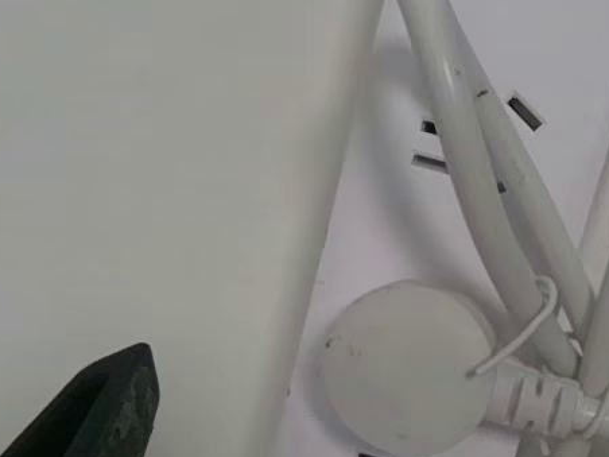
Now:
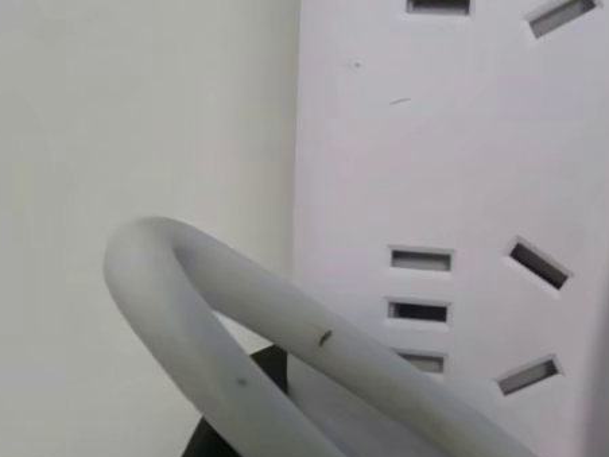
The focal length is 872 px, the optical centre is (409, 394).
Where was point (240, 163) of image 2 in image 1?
out of view
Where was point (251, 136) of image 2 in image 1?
out of view
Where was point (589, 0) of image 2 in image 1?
moved
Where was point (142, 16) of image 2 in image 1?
out of view
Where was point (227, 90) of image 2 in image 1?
out of view
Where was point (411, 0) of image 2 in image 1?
moved
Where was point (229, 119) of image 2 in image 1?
out of view
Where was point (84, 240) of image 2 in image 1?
out of view
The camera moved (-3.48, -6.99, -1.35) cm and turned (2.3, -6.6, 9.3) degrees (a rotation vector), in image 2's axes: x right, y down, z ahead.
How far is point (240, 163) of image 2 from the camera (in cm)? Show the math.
Same point in image 1: out of view, so can't triangulate
Estimated depth: about 22.4 cm
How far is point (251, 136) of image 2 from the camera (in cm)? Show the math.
Same point in image 1: out of view, so can't triangulate
Estimated depth: about 22.2 cm
